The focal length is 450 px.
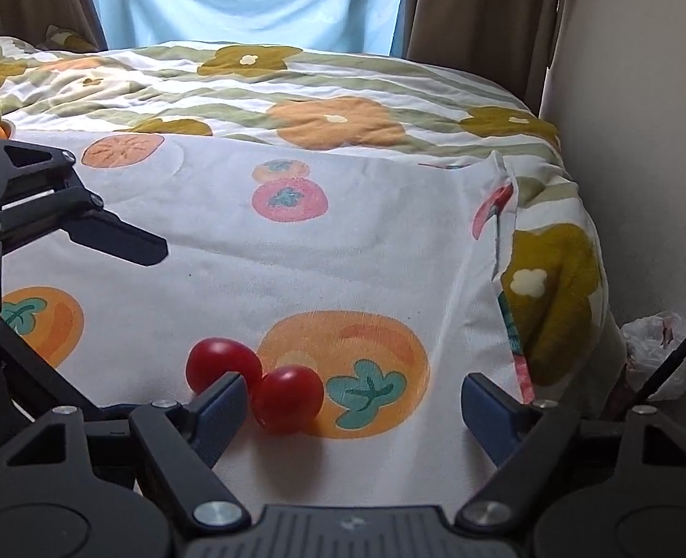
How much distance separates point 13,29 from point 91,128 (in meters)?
1.193

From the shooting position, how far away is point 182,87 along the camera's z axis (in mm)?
1034

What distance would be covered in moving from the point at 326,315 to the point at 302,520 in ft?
0.667

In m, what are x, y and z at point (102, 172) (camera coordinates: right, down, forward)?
(-0.215, -0.094, 0.363)

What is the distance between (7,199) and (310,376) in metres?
0.147

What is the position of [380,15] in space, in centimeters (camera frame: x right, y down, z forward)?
(13.0, -93.8, 144.4)

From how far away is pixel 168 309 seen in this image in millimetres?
252

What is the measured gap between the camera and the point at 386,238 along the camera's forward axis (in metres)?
0.318

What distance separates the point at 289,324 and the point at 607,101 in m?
1.041

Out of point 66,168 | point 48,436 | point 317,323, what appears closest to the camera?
point 48,436

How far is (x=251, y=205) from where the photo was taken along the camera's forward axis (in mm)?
336

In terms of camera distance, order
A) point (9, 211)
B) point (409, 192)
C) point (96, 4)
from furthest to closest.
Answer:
point (96, 4) → point (409, 192) → point (9, 211)

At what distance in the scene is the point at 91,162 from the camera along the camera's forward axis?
0.377 meters

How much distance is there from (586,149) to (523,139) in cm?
32.8

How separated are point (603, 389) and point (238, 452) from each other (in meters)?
0.625

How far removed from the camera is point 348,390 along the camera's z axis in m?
0.222

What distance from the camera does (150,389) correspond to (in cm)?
21.1

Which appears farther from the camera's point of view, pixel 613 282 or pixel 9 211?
pixel 613 282

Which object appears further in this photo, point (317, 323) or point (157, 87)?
point (157, 87)

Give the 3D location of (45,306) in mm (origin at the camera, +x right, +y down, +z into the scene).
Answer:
(-185, 18, 242)

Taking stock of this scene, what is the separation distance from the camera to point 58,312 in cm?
24.0

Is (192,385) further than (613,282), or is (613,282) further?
(613,282)

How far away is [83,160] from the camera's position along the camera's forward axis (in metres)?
0.380
